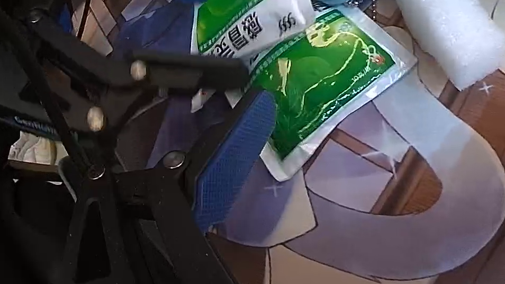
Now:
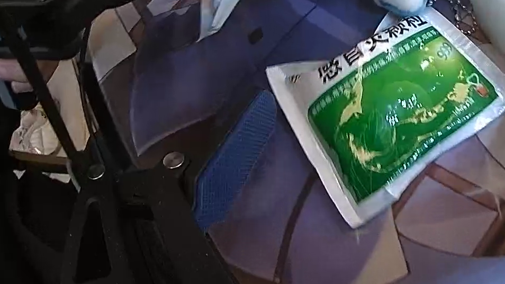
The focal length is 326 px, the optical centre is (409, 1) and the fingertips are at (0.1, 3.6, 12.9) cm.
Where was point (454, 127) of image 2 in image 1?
[354, 95]
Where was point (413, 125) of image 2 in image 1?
[319, 93]
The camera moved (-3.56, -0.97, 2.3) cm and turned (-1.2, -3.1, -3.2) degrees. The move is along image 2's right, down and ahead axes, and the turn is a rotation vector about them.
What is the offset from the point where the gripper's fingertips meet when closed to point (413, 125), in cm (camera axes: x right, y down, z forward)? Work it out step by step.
In image 1: (319, 93)
Lens distortion: too large to triangulate
Depth ≈ 10.8 cm
Right of the camera ≈ 0.2 cm
Down from the camera ≈ 4.3 cm
Offset = (right, down, depth) - fingertips = (0.2, 4.3, 10.8) - (0.1, 3.6, 12.9) = (0.1, 0.7, -2.1) cm
Would the fingertips close on that exact spot? yes
